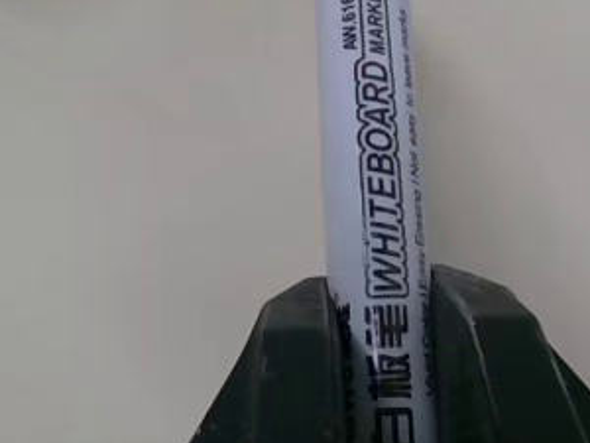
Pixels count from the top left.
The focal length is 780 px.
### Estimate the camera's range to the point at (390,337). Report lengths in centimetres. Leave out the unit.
9

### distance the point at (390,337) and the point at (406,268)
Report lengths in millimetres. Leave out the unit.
9

